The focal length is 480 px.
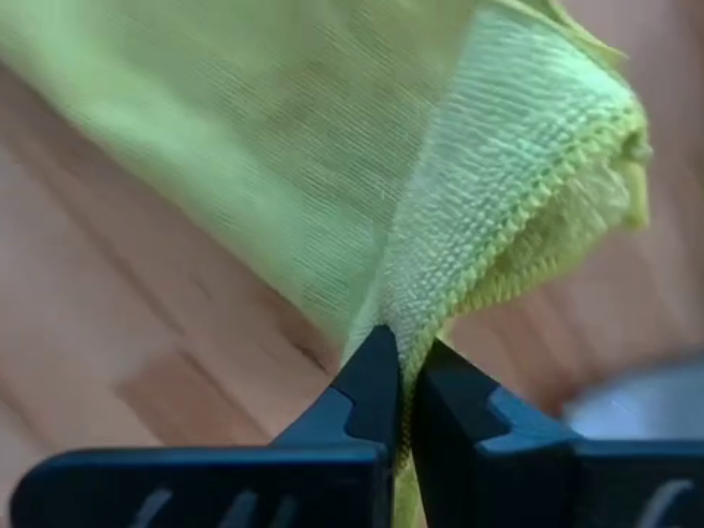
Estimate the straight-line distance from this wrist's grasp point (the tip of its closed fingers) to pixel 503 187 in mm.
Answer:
42

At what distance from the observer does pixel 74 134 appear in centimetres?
17.0

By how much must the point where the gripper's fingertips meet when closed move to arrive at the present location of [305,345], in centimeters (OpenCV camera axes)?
(-3.1, 1.5, 9.0)

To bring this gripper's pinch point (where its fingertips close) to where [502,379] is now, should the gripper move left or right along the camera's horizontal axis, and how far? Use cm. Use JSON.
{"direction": "right", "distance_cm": 5.5}

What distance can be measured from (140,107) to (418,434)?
0.464 ft

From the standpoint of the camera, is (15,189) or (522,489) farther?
(15,189)

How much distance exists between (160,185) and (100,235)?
3.6 cm

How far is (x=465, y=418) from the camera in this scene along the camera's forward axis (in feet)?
0.21

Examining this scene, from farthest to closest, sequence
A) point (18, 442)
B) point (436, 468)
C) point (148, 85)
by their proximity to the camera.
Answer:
point (18, 442)
point (148, 85)
point (436, 468)

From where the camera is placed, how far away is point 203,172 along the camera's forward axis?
0.17 meters

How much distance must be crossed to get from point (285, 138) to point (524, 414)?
0.13 m

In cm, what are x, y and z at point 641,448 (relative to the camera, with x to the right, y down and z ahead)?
(2.2, 1.4, 3.5)

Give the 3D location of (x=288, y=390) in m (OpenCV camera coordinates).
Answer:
(-0.028, 0.055, 0.205)

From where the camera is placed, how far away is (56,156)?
0.564 ft

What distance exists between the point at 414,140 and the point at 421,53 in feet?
0.09

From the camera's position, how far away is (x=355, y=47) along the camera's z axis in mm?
157

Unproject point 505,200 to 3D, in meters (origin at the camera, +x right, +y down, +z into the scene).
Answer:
(0.029, -0.012, 0.090)

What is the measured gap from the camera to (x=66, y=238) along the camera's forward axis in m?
0.18

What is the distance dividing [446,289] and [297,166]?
0.299ft

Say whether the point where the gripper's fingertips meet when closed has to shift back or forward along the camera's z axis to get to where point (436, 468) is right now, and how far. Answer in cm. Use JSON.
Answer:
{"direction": "back", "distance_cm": 3.5}

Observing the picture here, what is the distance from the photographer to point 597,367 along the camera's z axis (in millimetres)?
208

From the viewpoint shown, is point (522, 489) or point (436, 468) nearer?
point (522, 489)

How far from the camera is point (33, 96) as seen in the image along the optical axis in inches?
6.52

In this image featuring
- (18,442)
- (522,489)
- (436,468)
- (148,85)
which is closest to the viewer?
(522,489)

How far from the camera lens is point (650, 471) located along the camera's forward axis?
0.04 meters

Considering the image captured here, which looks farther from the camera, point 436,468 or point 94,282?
point 94,282
